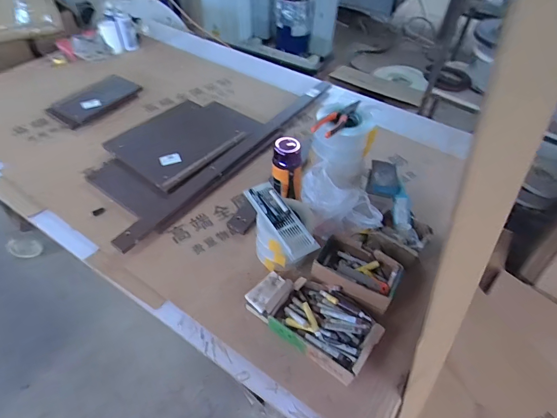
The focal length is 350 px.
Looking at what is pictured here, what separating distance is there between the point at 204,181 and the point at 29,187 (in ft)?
1.749

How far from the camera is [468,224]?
86.1 centimetres

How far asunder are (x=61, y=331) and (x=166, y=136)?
91.3 centimetres

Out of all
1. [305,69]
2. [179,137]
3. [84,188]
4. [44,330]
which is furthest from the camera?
[305,69]

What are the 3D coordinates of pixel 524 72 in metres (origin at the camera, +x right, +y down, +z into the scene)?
(0.354, -0.196, 0.503)

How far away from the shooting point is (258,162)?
45.16 inches

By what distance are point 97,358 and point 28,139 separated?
844mm

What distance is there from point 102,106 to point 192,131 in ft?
1.313

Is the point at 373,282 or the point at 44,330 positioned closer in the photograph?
the point at 373,282

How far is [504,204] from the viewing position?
2.335 feet

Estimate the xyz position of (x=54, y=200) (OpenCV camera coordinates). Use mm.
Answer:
(-673, -26, 1050)

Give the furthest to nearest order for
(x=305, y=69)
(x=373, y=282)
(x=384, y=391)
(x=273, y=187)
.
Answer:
(x=305, y=69), (x=273, y=187), (x=373, y=282), (x=384, y=391)

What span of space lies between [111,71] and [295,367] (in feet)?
5.123

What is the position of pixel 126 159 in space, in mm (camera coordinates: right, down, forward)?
(-495, -162, 1139)

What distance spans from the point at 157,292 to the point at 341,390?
18.86 inches

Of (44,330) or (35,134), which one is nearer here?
(35,134)

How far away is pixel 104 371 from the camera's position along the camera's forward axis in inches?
49.99

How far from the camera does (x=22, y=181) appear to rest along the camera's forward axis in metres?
1.084

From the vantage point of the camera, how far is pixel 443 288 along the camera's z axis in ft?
3.297

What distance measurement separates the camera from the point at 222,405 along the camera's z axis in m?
1.219

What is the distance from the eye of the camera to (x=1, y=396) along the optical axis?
1.247 meters

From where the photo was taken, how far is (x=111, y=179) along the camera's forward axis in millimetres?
1099

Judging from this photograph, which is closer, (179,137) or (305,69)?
(179,137)
